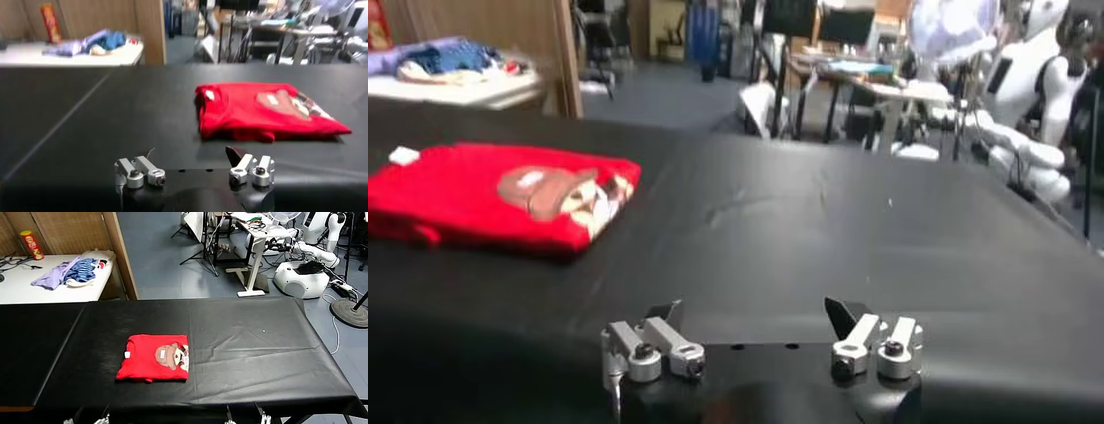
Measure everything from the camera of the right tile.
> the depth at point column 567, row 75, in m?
Depth: 1.540 m.
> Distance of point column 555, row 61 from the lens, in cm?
It's 152.8 cm away.
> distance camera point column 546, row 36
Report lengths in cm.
148.3 cm, roughly.
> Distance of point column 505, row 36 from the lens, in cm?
It's 146.1 cm away.
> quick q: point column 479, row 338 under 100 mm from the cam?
no
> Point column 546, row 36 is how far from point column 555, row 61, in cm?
Approximately 9.5 cm.
